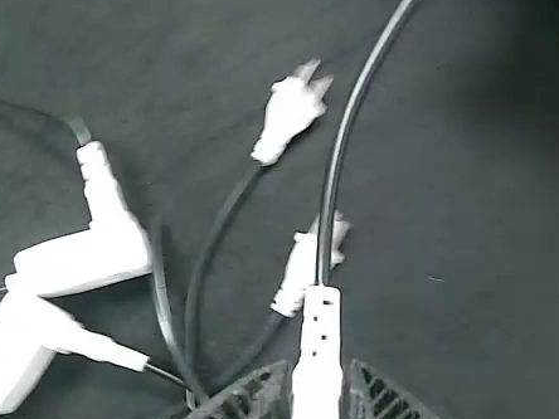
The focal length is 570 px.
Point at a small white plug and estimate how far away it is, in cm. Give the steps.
Position in the image: (296, 105)
Edge pixels: (272, 95), (305, 128)
Size in the image = √((305 − 272)² + (128 − 95)²) = 47 px
True size ≈ 2.3 cm
Depth = focal length × true size / size in the image = 570 × 2.3 / 47 = 27.9 cm
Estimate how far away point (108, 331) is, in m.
0.257
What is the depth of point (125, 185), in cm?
26.8
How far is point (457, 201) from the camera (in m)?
0.292
